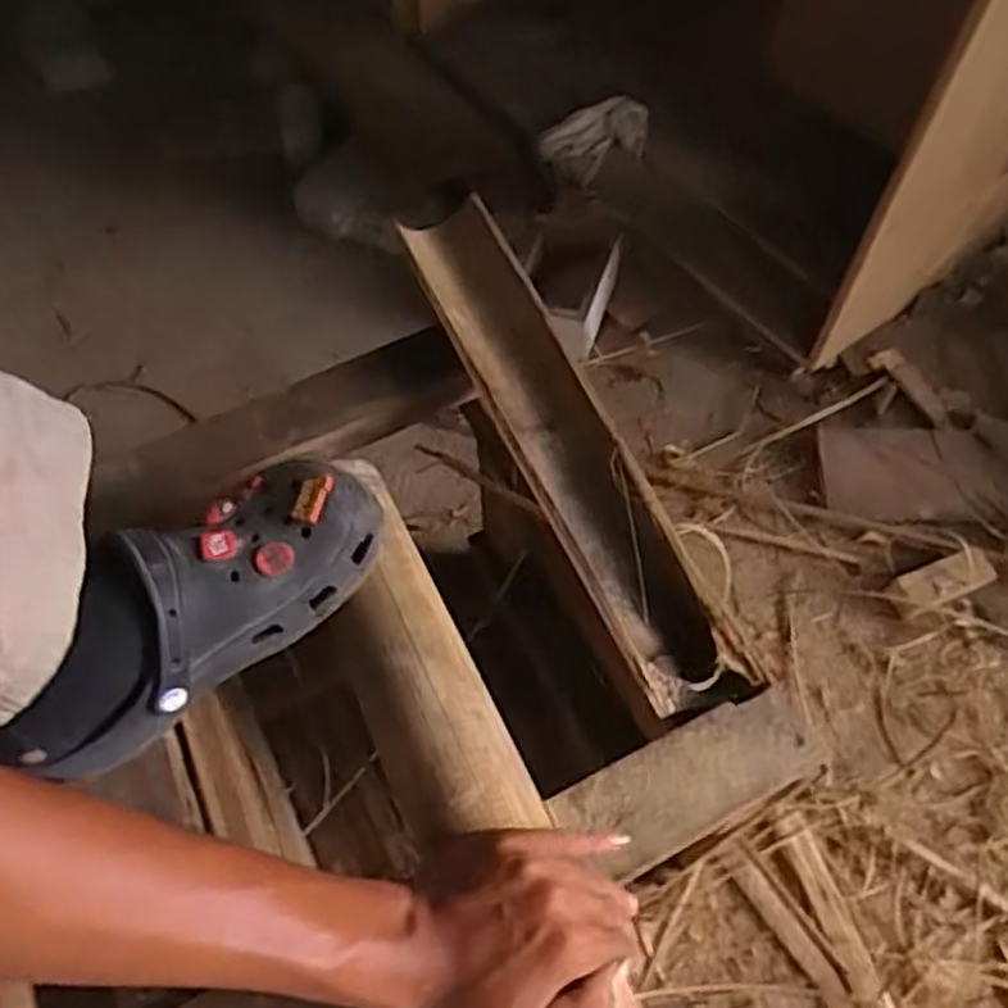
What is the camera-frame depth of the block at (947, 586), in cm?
103.3
